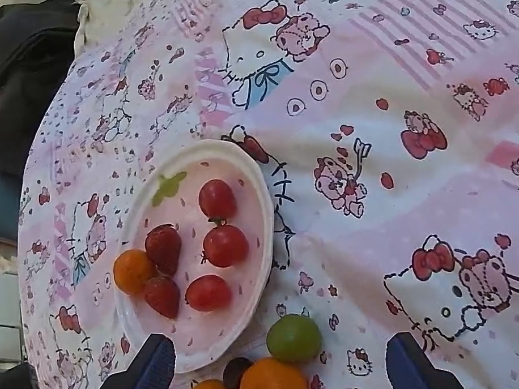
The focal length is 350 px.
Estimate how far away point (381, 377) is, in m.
0.18
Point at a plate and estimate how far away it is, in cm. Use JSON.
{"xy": [166, 199], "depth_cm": 33.7}
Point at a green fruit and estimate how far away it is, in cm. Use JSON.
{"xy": [292, 340], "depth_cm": 20.4}
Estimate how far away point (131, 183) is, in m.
0.38
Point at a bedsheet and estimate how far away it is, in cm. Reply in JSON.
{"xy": [481, 89], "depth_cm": 15.8}
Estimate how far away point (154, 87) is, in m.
0.41
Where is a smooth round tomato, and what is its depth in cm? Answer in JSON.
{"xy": [226, 247], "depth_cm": 25.9}
